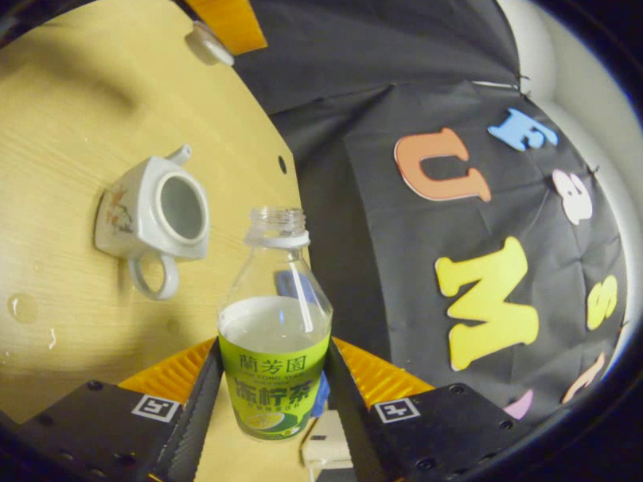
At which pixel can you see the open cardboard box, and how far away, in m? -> The camera can't see the open cardboard box from here.
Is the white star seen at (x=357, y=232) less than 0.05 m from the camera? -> I'd need a view that shows the white star, and this one doesn't.
